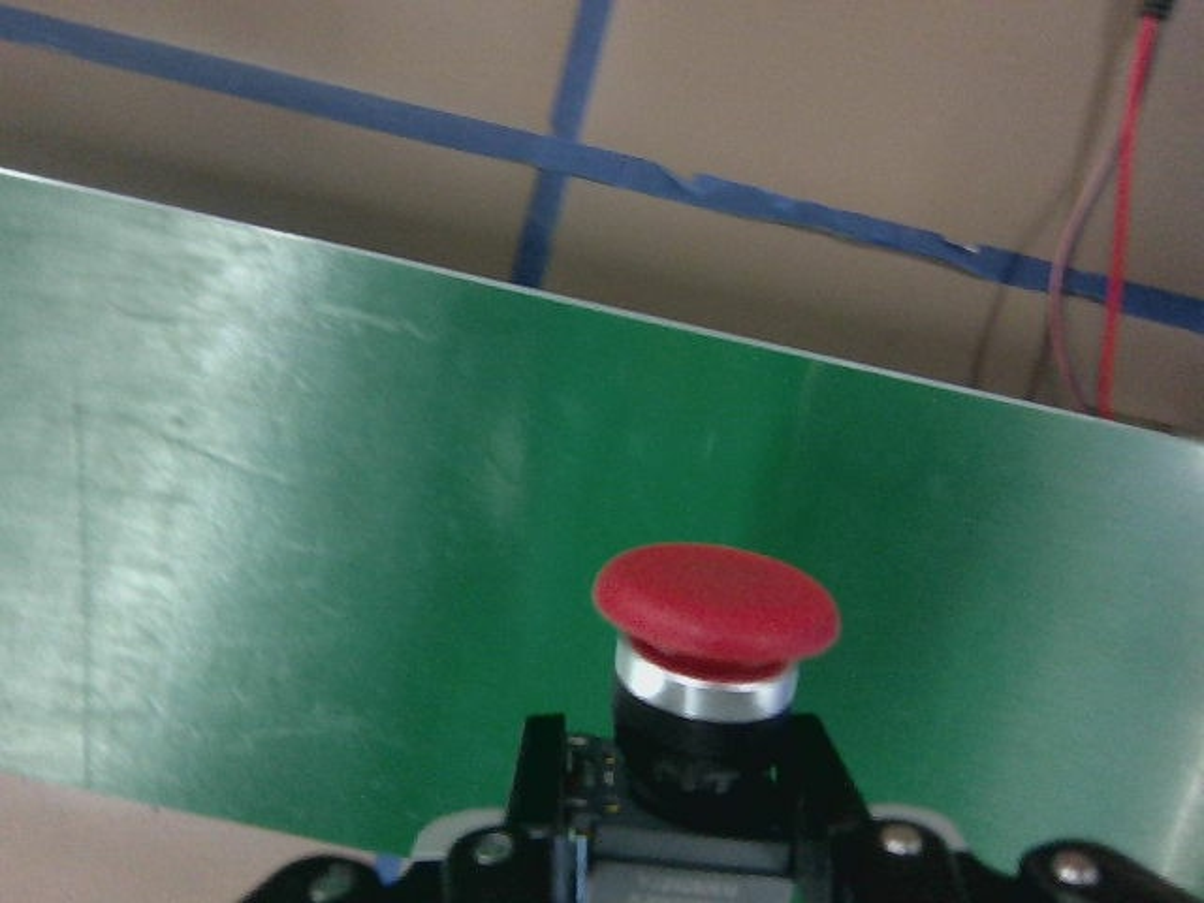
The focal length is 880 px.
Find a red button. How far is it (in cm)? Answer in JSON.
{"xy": [717, 612], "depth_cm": 14.3}
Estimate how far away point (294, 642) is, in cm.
21.9
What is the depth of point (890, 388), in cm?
20.6
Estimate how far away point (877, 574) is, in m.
0.215
